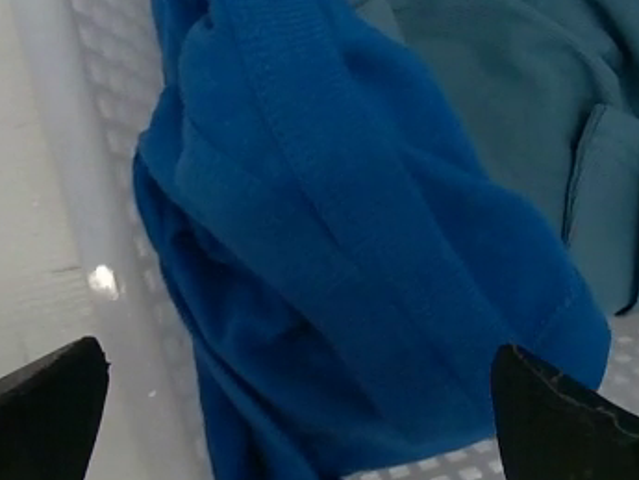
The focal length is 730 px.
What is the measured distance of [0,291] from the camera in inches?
11.59

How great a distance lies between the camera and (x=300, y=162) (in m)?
0.176

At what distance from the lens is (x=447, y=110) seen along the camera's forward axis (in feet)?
0.655

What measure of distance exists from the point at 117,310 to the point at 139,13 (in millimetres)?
129

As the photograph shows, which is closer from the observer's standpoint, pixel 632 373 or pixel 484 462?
pixel 484 462

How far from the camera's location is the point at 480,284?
0.623ft

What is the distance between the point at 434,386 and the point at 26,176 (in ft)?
0.640

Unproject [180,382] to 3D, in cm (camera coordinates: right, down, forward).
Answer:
(-4.0, 4.1, 20.8)

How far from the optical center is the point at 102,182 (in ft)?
0.661

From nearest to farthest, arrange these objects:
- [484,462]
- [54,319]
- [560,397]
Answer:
[560,397] < [484,462] < [54,319]

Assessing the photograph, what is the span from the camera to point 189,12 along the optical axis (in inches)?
7.41

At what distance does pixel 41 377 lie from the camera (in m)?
0.120

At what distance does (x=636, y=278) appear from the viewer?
288 mm

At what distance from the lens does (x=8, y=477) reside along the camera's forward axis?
0.344ft

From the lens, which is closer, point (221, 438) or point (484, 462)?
point (221, 438)

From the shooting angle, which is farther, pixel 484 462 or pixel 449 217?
pixel 484 462

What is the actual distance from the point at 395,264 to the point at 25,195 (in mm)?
182

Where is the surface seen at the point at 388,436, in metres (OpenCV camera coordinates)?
(0.019, 0.056, 0.203)

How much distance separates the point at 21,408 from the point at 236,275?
0.316ft

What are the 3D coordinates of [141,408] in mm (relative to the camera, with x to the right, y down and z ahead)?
(-50, 47, 201)

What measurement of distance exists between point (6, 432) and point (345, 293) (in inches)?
3.81

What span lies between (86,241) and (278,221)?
0.057 m

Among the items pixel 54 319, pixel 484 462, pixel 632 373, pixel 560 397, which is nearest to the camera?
pixel 560 397
